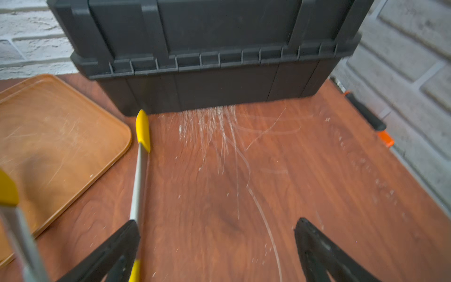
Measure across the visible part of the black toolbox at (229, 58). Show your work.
Real size: about 38.6 cm
Edge pixels: (71, 58), (342, 58)
Size in the image = 342 - 71 = 271 px
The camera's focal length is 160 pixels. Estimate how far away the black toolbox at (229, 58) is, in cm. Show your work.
Depth = focal length * real size / size in the image = 160 * 38.6 / 271 = 22.8 cm
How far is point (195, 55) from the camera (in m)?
0.211
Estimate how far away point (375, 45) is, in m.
0.327
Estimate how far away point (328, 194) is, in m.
0.227
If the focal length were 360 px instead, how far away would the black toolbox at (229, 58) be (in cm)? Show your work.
Depth = focal length * real size / size in the image = 360 * 38.6 / 271 = 51.3 cm
